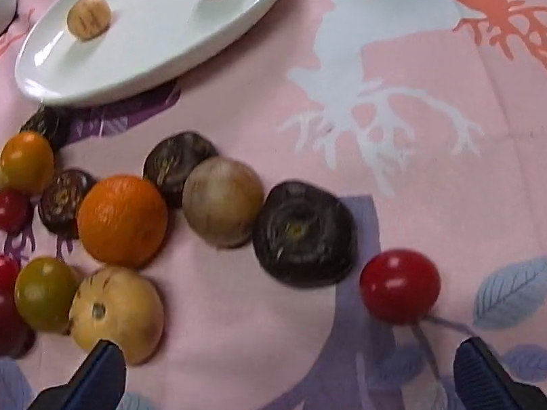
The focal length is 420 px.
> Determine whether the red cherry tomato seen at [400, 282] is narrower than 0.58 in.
No.
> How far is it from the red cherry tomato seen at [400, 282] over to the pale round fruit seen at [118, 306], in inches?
4.7
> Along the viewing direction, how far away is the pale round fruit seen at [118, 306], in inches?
6.7
